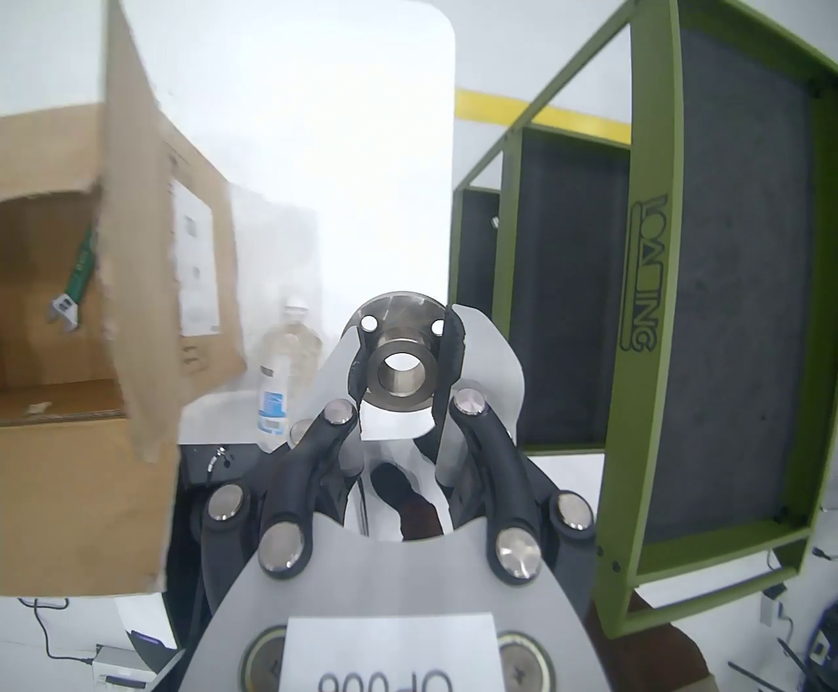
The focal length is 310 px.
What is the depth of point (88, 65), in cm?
33.2
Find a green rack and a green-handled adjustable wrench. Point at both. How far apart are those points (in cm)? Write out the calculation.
Green rack: at (720, 332), depth ≈ 33.9 cm
Green-handled adjustable wrench: at (65, 306), depth ≈ 35.3 cm
Gap across the image ≈ 77.5 cm
Depth gap = 35.3 − 33.9 = 1.4 cm
Distance = √(gap across the image² + depth gap²) = √(77.5² + 1.4²) = 77.5 cm
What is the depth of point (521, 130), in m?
0.566
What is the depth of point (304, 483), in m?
0.070
